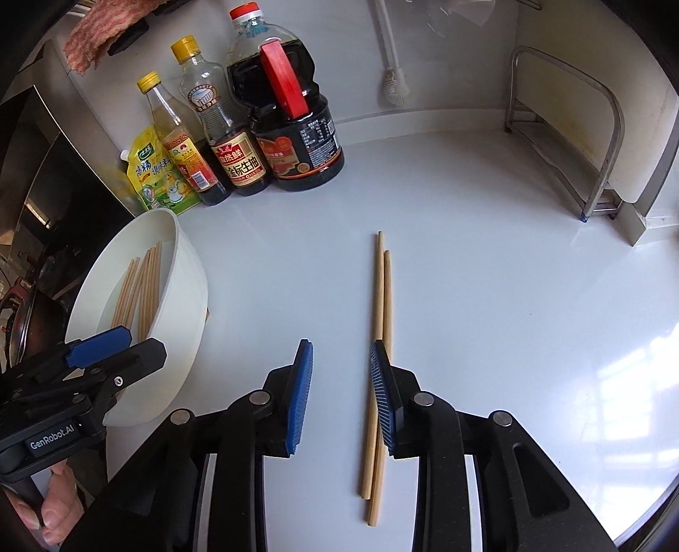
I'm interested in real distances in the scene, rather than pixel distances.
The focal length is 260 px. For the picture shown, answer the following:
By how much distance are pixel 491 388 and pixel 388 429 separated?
0.137 m

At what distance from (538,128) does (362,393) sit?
46.5 centimetres

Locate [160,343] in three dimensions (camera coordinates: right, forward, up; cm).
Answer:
(-10.5, 12.2, -3.1)

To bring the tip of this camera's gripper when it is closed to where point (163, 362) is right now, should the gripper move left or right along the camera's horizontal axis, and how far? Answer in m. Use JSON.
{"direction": "left", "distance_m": 0.105}

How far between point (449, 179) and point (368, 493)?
1.083ft

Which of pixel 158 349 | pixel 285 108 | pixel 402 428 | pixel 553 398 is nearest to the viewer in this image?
pixel 402 428

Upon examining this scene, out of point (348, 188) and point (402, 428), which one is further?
point (348, 188)

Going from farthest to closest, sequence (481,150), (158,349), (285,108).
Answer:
(481,150) → (285,108) → (158,349)

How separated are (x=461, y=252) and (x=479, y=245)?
0.022m

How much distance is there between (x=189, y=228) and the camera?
0.364 meters

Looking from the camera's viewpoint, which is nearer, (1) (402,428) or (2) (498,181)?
(1) (402,428)

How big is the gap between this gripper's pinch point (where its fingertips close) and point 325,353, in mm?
85

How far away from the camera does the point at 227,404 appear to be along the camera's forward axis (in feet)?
0.679

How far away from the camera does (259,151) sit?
308 mm

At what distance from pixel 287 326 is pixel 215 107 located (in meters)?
0.275

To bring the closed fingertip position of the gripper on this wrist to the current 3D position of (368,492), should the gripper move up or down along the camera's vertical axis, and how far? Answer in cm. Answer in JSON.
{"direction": "down", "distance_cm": 10.9}

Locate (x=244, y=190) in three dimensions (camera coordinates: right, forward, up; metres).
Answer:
(-0.141, 0.345, 0.146)

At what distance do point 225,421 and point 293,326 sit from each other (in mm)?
167

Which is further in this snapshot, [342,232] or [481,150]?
[481,150]

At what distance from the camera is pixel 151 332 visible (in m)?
0.164

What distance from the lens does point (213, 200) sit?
0.364 meters

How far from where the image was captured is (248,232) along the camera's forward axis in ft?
1.028

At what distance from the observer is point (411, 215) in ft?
0.866

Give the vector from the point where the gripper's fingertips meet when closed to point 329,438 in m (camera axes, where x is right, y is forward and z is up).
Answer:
(-0.010, 0.047, -0.077)

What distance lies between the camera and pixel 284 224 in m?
0.303

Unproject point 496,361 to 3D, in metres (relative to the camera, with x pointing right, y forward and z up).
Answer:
(0.122, 0.173, -0.056)

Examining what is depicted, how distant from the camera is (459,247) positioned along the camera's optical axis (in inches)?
9.07
